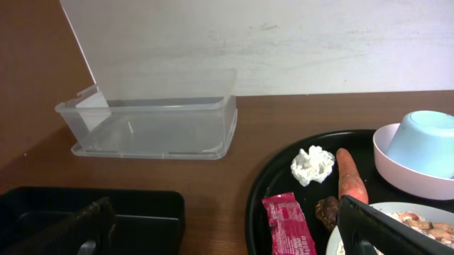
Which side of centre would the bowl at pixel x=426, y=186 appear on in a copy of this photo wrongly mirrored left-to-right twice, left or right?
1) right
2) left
1
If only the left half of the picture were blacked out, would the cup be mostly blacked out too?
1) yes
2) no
2
